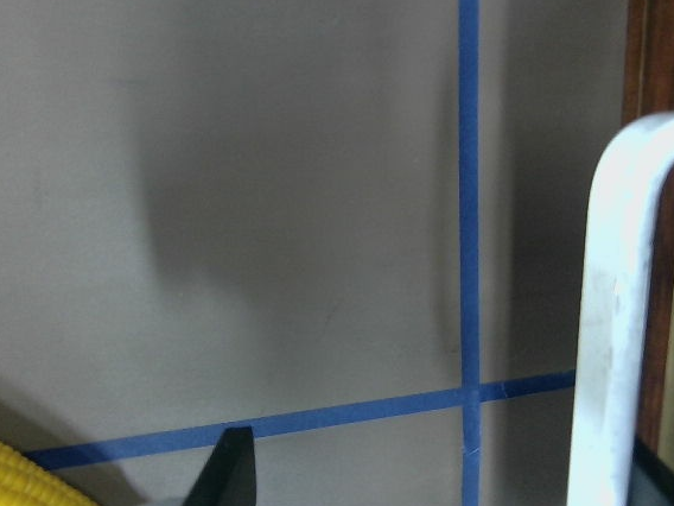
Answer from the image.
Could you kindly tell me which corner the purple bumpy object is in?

Bottom left, but it's yellow.

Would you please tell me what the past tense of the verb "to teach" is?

The past tense of "to teach" is "taught".

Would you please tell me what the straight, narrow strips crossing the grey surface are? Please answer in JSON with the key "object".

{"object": "blue lines"}

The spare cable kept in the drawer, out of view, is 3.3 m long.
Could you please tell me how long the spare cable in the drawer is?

The spare cable in the drawer is 3.3 m long.

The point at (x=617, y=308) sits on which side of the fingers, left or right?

right

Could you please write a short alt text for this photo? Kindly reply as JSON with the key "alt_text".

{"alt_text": "A close view of a grey surface crossed by coloured lines, with a bumpy item in one corner and a glossy curved item at the right edge"}

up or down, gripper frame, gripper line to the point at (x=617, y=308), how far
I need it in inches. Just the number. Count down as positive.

-1.7

